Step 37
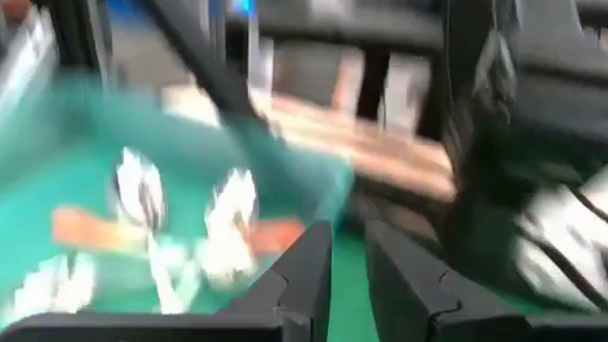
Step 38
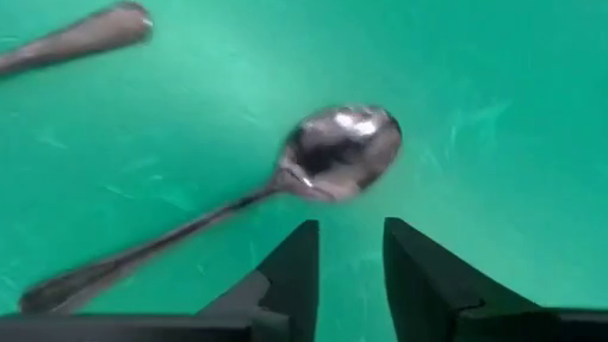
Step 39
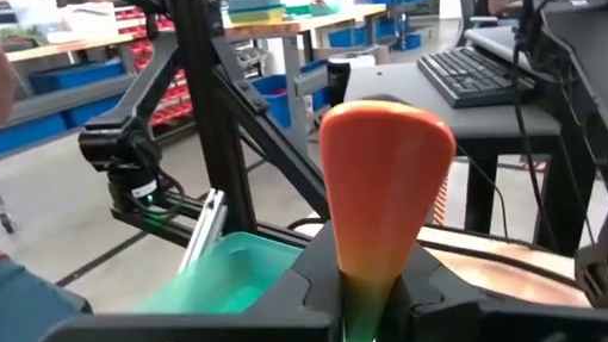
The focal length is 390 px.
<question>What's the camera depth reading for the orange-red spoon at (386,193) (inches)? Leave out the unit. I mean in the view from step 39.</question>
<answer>2.4</answer>
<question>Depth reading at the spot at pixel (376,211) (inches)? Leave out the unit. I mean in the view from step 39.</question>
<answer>2.5</answer>
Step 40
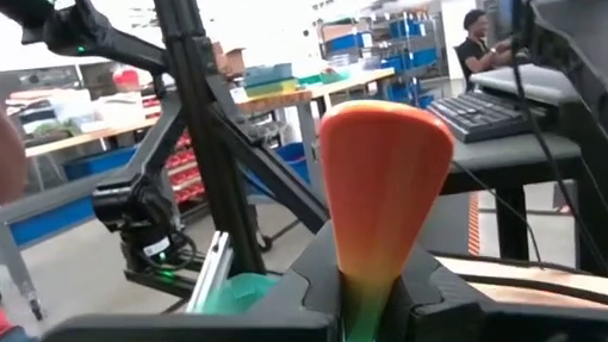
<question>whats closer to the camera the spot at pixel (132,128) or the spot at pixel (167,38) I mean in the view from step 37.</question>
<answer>spot at pixel (167,38)</answer>
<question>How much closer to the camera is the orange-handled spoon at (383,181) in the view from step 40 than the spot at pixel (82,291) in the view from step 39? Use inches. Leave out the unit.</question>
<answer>62.7</answer>
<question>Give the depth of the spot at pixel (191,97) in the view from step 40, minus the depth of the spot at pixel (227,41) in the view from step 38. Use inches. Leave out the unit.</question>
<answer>7.1</answer>
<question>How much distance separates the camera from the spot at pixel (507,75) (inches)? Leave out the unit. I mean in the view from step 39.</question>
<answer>28.8</answer>
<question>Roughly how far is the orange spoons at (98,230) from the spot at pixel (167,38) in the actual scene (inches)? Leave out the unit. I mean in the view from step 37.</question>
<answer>5.5</answer>
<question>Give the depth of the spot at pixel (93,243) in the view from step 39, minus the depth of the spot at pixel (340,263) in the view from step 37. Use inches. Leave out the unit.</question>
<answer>66.3</answer>
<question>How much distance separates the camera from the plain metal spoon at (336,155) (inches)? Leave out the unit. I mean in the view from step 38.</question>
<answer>6.8</answer>
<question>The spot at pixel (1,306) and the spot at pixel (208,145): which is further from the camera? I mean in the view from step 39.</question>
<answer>spot at pixel (1,306)</answer>
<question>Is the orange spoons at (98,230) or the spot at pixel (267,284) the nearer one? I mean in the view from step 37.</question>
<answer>spot at pixel (267,284)</answer>
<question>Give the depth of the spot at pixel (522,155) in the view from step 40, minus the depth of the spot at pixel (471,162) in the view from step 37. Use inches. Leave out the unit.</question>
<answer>13.9</answer>
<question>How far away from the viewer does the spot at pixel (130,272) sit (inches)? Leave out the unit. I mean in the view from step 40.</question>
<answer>22.7</answer>
